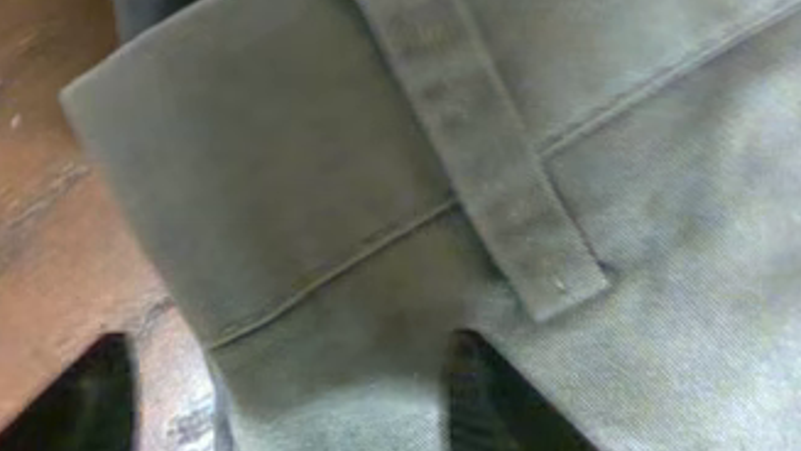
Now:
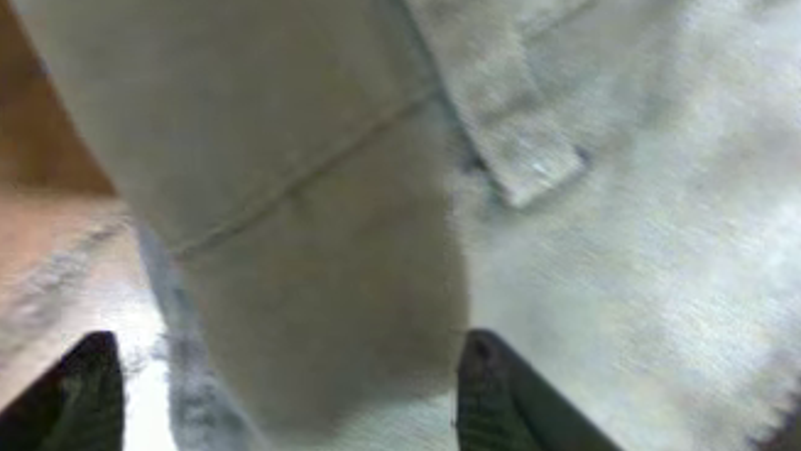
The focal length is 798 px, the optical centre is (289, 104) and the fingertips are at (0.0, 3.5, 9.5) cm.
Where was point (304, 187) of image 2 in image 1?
[323, 292]
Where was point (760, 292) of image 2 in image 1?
out of view
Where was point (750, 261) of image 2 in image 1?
out of view
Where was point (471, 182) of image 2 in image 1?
[492, 293]
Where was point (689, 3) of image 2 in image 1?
[731, 118]
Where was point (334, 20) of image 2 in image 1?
[351, 137]
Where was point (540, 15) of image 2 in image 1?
[567, 130]
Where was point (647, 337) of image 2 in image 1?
out of view
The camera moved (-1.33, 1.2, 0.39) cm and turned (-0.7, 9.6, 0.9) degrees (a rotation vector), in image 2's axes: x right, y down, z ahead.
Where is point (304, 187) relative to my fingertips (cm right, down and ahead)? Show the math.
Same point in image 1: (323, 292)
Lens distortion: small
Without the rotation = (323, 292) rotated by (0.7, -9.6, -0.9) degrees = (192, 283)
Shift in x = 192 − 304 = -112 px
Pixels from centre = 192 − 289 = -97 px
Depth = (focal length × move right − pixels from centre × move ahead) ÷ shift = (798 × (-1.33) − (-97) × 0.39) ÷ (-112) = (-1061.34 − (-37.83)) ÷ (-112) = -1023.51 ÷ (-112) = 9.1 cm
Right of the camera = (x − centre x) × depth ÷ focal length = (304 − 289) × 9.1 ÷ 798 = 0.2 cm
Down from the camera = (y − centre y) × depth ÷ focal length = (187 − 104) × 9.1 ÷ 798 = 0.9 cm
Offset = (right, down, depth) − fingertips = (0.2, 0.9, 9.1) − (0.0, 3.5, 9.5) = (0.2, -2.6, -0.4) cm
Between the fingers? no
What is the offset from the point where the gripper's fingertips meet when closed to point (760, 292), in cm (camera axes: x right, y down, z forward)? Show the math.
Same point in image 1: out of view, so can't triangulate
Estimated depth ≈ 10.9 cm
Right of the camera = (x − centre x) × depth ÷ focal length = (760 − 289) × 10.9 ÷ 798 = 6.4 cm
Down from the camera = (y − centre y) × depth ÷ focal length = (292 − 104) × 10.9 ÷ 798 = 2.6 cm
Offset = (right, down, depth) − fingertips = (6.4, 2.6, 10.9) − (0.0, 3.5, 9.5) = (6.4, -0.9, 1.4) cm
Between the fingers? no
